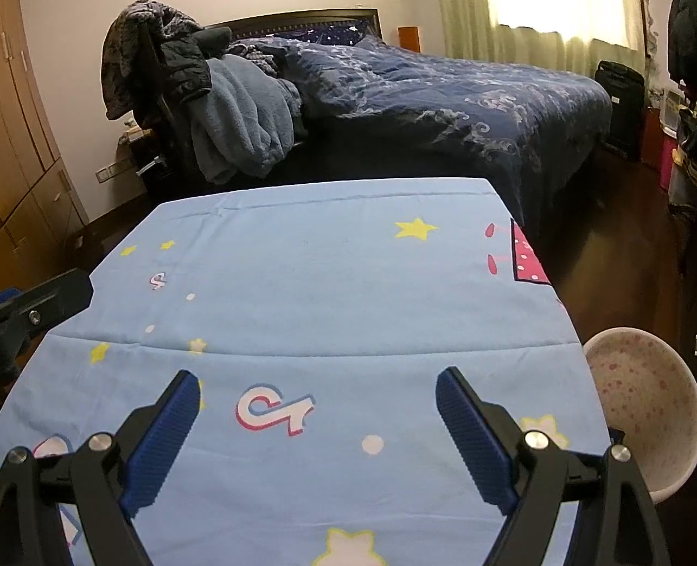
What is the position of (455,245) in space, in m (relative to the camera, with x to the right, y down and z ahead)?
(0.112, -0.038, 0.336)

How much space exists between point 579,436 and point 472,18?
143.29 inches

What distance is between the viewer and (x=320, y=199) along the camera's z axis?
0.46 m

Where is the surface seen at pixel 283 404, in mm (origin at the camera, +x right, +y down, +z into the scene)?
(-44, 84, 217)

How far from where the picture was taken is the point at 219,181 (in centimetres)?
82.7

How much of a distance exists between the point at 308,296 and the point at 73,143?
7.254 ft

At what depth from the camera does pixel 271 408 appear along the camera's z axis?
215 mm

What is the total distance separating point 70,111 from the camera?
4.352ft

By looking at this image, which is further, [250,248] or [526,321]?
[250,248]

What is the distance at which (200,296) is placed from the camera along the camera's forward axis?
316mm

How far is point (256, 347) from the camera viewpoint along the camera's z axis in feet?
0.85

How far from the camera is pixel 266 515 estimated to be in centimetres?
15.6

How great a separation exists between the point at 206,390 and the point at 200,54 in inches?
33.62

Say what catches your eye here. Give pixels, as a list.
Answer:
- white pink-speckled plastic bin (644,410)

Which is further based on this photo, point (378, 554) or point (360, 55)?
point (360, 55)

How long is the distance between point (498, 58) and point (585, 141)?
2.00 metres

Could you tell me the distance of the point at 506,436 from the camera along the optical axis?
0.07 metres

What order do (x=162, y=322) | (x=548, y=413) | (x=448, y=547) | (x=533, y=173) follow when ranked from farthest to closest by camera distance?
(x=533, y=173), (x=162, y=322), (x=548, y=413), (x=448, y=547)
